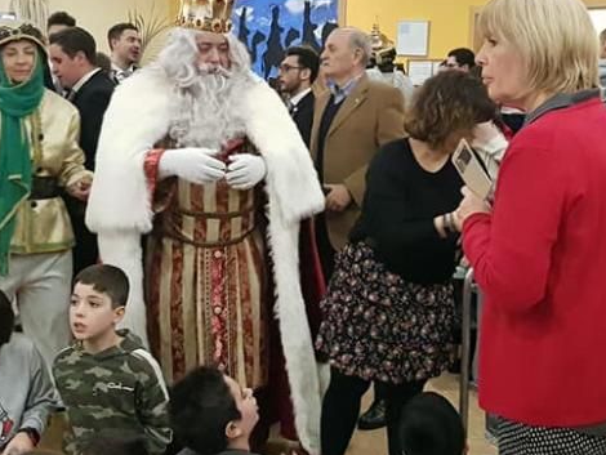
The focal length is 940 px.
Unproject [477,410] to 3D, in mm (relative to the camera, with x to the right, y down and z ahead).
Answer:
(711, 741, 3845)

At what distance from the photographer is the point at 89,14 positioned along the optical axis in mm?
10312

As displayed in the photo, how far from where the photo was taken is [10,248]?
3.05 metres

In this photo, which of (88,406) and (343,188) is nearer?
(88,406)

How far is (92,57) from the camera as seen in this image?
3888mm

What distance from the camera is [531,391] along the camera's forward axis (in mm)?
1631

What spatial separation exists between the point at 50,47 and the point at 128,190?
145 centimetres

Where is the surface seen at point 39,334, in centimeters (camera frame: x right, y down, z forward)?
(-88, 36, 321)

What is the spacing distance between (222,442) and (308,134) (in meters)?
2.18

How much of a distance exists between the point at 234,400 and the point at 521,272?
805 mm

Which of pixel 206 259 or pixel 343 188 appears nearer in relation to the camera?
pixel 206 259

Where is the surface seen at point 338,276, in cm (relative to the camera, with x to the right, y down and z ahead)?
(10, 14, 268)

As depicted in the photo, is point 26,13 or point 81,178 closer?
point 81,178

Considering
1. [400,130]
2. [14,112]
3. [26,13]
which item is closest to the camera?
[14,112]

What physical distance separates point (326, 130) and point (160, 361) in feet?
4.10

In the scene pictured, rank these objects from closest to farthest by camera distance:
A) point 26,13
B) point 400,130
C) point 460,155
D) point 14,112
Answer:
point 460,155 < point 14,112 < point 400,130 < point 26,13

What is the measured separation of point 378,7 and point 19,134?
5372 mm

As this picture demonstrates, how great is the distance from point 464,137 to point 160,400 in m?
1.07

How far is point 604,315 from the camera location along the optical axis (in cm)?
160

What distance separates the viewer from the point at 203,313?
9.45 feet

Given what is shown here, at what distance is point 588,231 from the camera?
1546 mm

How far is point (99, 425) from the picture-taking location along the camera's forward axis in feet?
8.18

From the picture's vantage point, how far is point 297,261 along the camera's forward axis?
116 inches
